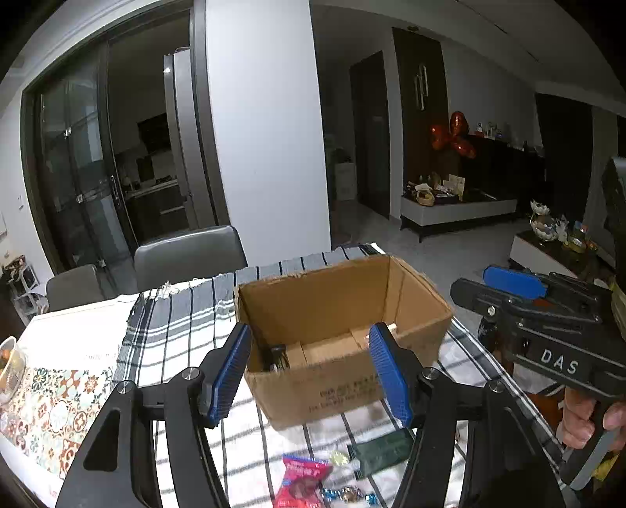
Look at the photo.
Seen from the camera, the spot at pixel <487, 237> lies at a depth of 222.6 cm.
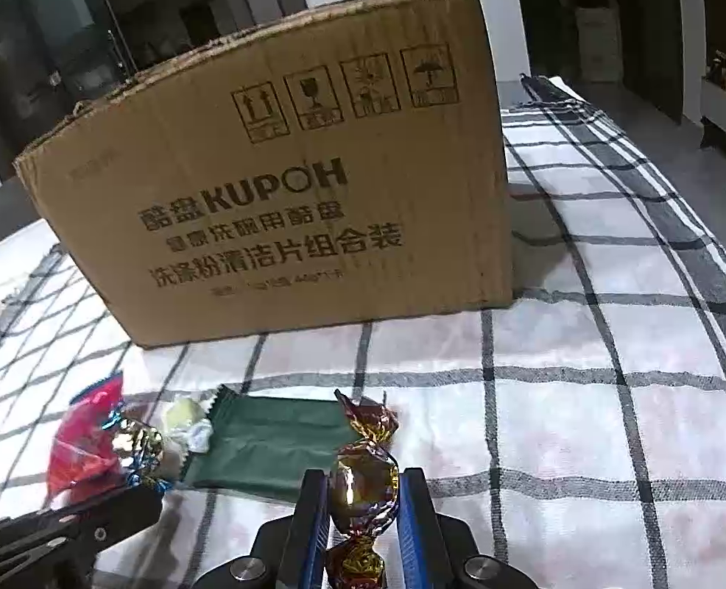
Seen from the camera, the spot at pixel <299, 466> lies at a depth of 16.7 cm.
